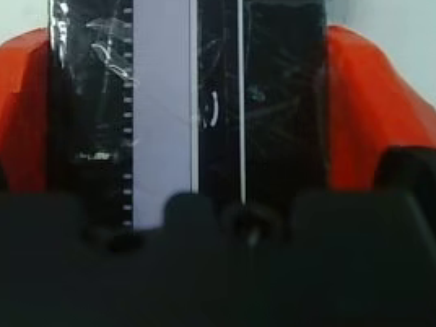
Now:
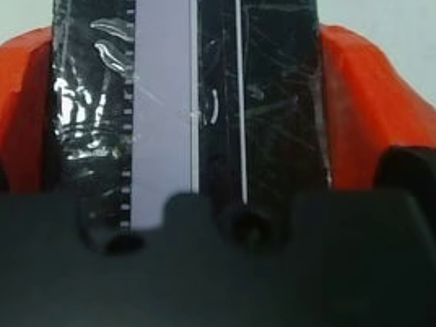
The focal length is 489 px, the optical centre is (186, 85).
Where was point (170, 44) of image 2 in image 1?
moved
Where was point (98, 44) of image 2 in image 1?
moved
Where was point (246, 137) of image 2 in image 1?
moved
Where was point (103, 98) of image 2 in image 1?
moved
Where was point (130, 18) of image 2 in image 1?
moved
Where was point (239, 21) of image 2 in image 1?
moved
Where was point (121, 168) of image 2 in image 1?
moved
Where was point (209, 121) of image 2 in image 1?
moved
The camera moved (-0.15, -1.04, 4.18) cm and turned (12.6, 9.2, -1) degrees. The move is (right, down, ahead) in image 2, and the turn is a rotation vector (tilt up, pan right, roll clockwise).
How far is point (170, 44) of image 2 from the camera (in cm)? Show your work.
Same point in image 1: it moved, so can't triangulate
Estimated depth ≈ 10.8 cm
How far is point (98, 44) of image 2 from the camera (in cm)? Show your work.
Same point in image 1: it moved, so can't triangulate
Estimated depth ≈ 10.9 cm
